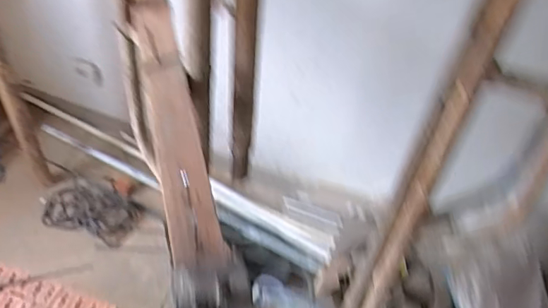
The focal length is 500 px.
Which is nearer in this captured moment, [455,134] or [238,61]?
[238,61]

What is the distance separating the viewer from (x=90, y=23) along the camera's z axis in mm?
1579

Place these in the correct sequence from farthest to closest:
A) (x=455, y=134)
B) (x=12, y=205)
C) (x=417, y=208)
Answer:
1. (x=12, y=205)
2. (x=417, y=208)
3. (x=455, y=134)

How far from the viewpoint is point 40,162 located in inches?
68.73

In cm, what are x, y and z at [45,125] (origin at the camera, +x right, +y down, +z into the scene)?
(-81.2, -10.2, 180.0)

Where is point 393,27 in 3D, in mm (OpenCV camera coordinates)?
(331, -350, 1381)

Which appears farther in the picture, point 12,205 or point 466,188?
point 12,205

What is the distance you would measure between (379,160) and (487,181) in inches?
21.31

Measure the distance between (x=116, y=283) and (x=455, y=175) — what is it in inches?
41.18

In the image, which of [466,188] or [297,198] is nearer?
[466,188]

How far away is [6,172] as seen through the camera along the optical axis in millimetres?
1747

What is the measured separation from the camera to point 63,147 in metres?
1.742

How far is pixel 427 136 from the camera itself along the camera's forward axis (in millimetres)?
992

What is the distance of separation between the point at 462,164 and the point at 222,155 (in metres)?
0.877

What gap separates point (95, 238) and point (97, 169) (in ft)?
0.841

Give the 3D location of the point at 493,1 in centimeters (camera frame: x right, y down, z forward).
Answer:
(36.1, -25.1, 81.9)

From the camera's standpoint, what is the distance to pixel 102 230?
5.262ft

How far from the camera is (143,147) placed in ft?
3.279

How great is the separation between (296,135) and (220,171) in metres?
0.314

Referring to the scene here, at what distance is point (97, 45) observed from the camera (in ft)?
5.387

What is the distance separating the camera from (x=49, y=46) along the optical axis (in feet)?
5.536

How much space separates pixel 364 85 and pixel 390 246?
56.5 centimetres

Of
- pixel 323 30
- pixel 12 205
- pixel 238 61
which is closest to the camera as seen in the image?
pixel 238 61
